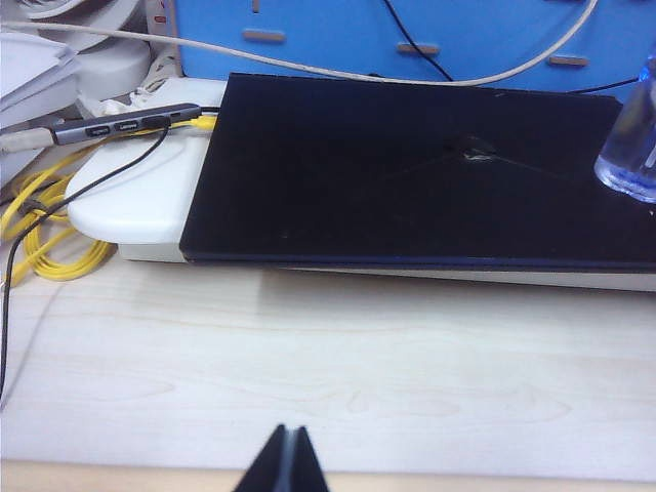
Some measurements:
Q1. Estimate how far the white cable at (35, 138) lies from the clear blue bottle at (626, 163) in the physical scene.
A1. 15.1 in.

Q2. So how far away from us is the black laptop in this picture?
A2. 11.5 in.

